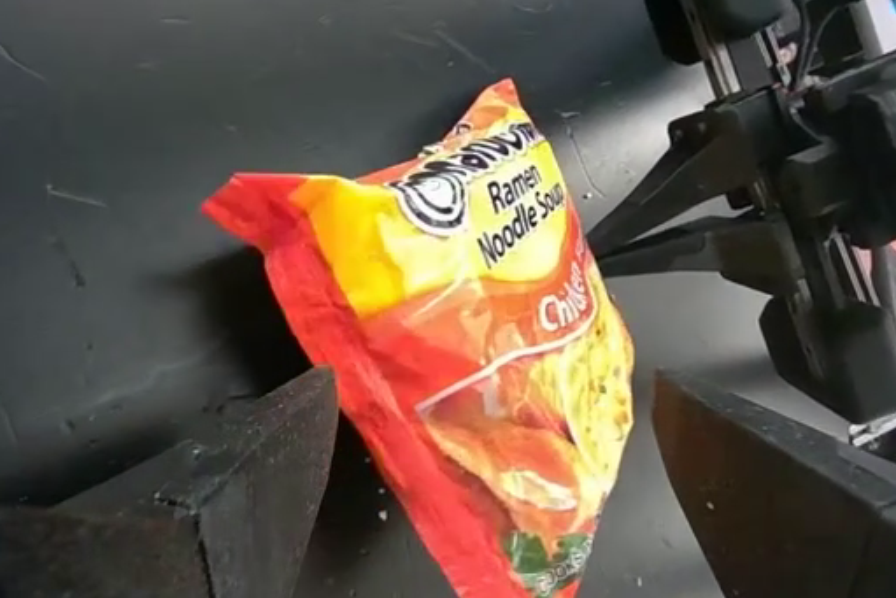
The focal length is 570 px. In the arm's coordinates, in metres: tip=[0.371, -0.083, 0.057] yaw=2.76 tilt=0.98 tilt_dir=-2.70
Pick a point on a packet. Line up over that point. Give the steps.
Packet: at (437, 284)
Going straight down, the gripper lands at: (423, 401)
Offset right in the picture ~ -0.001 m
Offset up in the picture ~ 0.026 m
Picture right, in the arm's axes = (cos(yaw), sin(yaw)) = (cos(2.76), sin(2.76)) = (-0.928, 0.372)
Picture up, in the arm's axes = (-sin(yaw), cos(yaw)) = (-0.372, -0.928)
Move = offset right * picture right + offset up * picture up = -0.001 * (-0.928, 0.372) + 0.026 * (-0.372, -0.928) = (-0.009, -0.025) m
Target = tip + move = (0.371, -0.083) + (-0.009, -0.025) = (0.362, -0.108) m
Distance to move = sqrt((-0.009)**2 + (-0.025)**2) = 0.027 m
Lined up already (within 0.02 m)? 0.027 >= 0.02, so no
